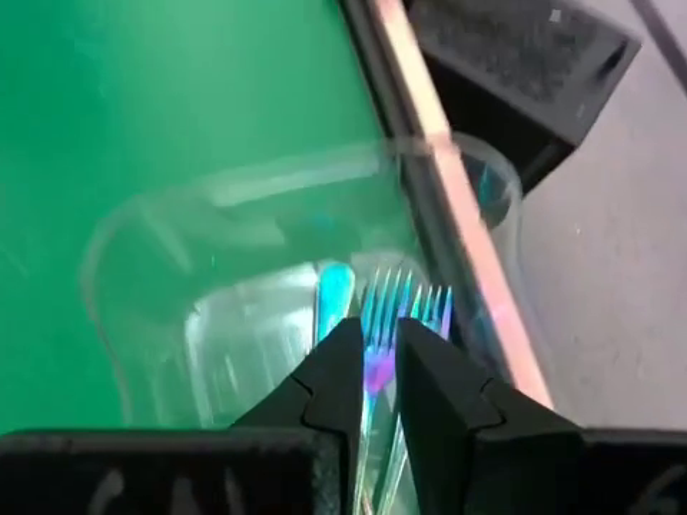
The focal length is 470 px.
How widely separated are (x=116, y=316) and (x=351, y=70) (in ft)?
0.754

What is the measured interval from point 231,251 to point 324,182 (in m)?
0.075

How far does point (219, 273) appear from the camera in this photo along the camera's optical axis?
280 mm

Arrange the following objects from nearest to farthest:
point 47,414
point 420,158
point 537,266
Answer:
point 47,414
point 420,158
point 537,266

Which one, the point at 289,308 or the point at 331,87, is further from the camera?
the point at 331,87

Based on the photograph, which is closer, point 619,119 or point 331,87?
point 331,87

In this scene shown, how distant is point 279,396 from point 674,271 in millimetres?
1466

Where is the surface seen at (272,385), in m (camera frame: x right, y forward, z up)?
(-0.040, 0.262, -0.072)

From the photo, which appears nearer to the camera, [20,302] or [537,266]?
[20,302]

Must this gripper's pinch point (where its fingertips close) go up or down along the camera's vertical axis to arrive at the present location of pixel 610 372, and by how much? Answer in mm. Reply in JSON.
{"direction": "down", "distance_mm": 259}

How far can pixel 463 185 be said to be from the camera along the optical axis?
11.81 inches

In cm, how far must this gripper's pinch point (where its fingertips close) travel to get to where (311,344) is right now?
16.5

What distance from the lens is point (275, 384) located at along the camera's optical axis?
0.262 m

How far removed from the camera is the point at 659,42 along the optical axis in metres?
1.501

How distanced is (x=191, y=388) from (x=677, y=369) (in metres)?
1.289

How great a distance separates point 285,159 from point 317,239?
0.198ft

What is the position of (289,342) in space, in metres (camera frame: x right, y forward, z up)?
(-0.031, 0.269, -0.049)

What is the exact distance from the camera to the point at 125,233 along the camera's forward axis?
11.09 inches

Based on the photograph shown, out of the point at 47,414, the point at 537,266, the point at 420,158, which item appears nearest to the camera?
the point at 47,414

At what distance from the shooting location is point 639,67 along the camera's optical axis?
4.792 ft

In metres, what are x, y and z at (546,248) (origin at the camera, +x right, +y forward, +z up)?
(0.527, 1.230, 0.024)

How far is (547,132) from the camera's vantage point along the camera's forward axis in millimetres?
686

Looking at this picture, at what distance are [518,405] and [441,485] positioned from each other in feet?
0.065

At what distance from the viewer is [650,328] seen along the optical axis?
1.183m

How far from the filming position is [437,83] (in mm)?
732

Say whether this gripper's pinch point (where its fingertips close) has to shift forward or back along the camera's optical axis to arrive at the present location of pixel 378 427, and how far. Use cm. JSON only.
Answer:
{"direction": "forward", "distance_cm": 14.1}

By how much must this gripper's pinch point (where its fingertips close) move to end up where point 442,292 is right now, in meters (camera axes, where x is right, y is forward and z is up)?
(0.050, 0.162, -0.001)
